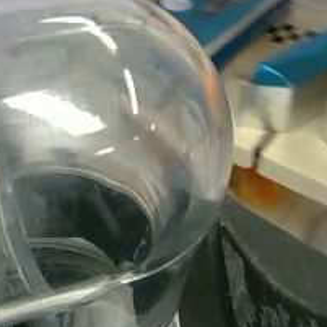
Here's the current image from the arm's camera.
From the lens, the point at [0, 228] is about 0.084 metres away.
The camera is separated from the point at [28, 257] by 0.087 metres.
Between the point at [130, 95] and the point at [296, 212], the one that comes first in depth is the point at [130, 95].
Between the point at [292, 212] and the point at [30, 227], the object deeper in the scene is the point at [292, 212].
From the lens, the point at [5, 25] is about 0.091 metres away.
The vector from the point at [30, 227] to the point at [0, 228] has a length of 0.005 metres.
